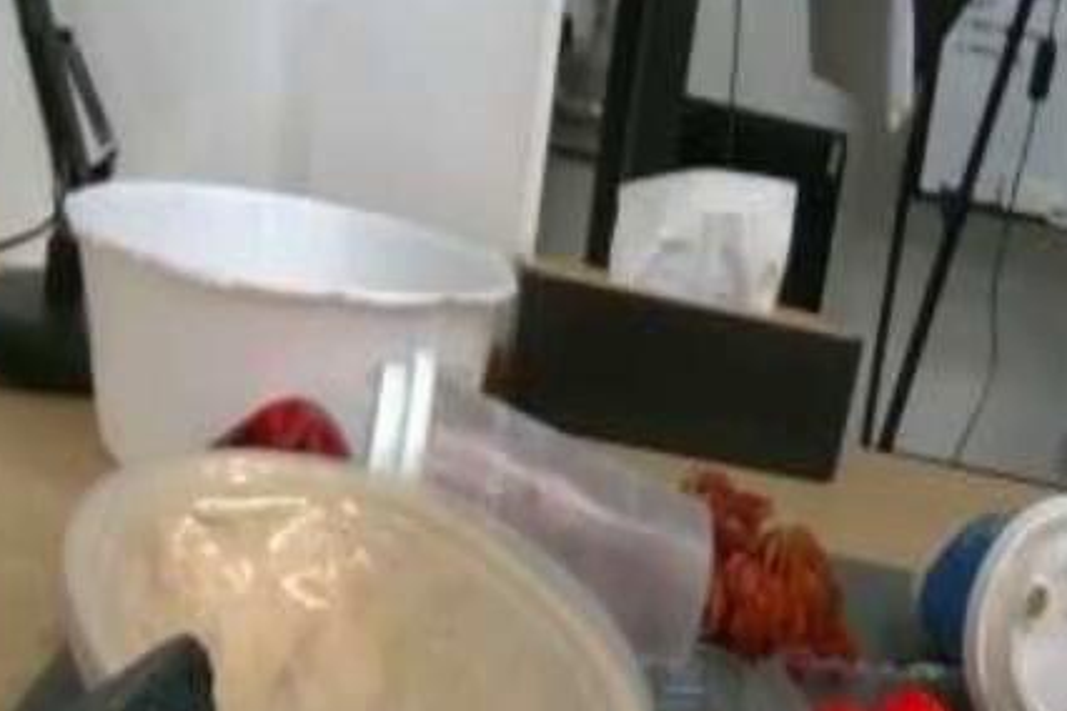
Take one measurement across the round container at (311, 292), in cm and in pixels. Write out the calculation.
True span ~ 21.1 cm
Opposite edges: (92, 327), (507, 262)
Span in the image = sqrt((507 - 92)**2 + (327 - 262)**2) = 420 px
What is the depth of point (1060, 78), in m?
2.53
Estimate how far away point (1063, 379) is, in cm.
300.6
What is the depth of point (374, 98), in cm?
78.6
